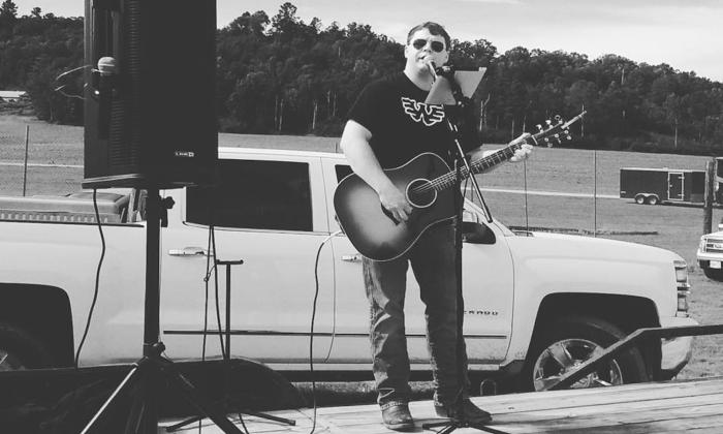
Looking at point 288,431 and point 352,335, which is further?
point 352,335

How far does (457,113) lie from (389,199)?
486 mm

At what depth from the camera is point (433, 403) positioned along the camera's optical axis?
4.75 meters

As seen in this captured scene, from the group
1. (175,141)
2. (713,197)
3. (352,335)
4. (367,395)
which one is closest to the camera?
(175,141)

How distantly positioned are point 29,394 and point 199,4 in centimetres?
177

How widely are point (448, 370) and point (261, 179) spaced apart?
1931mm

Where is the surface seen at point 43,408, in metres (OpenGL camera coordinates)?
(-1.37, -0.82, -3.99)

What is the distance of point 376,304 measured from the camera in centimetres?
427

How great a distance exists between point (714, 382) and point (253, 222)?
115 inches

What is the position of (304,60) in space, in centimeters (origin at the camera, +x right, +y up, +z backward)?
(-492, 1344, -7956)

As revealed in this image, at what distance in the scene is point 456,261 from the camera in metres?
4.02

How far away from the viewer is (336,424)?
173 inches

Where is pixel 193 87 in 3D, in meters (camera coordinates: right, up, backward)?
(-0.64, 0.49, -3.53)

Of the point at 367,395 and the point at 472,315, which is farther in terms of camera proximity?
the point at 367,395

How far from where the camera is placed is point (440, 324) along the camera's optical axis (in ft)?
14.2

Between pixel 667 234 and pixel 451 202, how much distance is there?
22669mm

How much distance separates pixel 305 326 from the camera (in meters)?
5.50

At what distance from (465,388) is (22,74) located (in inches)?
2808

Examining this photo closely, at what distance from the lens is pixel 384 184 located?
4148 mm

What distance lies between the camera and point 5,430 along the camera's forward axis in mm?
4008

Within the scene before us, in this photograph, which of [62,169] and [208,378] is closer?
[208,378]

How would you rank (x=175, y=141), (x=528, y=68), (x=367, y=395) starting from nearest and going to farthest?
(x=175, y=141)
(x=367, y=395)
(x=528, y=68)

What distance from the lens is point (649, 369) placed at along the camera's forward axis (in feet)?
19.1
